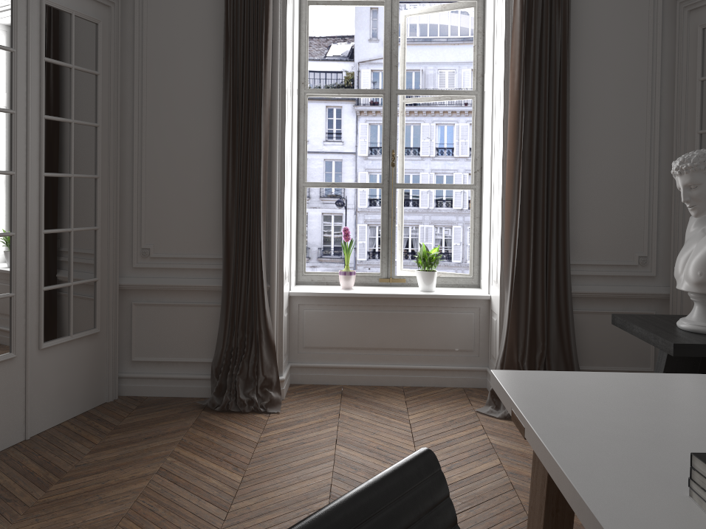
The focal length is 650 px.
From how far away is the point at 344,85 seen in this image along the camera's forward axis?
7803mm

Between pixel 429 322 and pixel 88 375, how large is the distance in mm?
2361

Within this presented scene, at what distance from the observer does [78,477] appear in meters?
3.31

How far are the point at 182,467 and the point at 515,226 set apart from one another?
8.13ft

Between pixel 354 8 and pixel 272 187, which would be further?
pixel 354 8

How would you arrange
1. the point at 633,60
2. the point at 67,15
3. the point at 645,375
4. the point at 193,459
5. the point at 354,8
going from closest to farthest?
the point at 645,375 < the point at 193,459 < the point at 67,15 < the point at 633,60 < the point at 354,8

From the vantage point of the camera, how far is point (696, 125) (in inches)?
161

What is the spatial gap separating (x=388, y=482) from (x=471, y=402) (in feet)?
11.6

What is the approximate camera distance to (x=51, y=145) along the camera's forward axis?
12.4 ft

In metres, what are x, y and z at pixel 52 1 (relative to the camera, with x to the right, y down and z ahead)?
(-1.75, -1.53, 3.67)

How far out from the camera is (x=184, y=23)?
4337mm

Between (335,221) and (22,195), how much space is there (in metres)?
4.68

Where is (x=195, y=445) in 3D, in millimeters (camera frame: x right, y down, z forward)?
(-881, 1004, 3742)

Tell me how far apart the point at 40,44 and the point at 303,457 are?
274 centimetres

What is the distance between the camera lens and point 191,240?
4.50 metres

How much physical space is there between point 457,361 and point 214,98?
2578mm

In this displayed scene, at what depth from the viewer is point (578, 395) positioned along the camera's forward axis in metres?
2.25

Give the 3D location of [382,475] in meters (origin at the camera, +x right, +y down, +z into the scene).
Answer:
(0.05, 0.37, 1.19)

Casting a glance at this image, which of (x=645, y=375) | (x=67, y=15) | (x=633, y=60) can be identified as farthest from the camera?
(x=633, y=60)

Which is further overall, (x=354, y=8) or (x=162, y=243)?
(x=354, y=8)

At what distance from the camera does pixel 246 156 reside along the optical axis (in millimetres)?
4360

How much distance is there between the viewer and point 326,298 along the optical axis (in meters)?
4.88
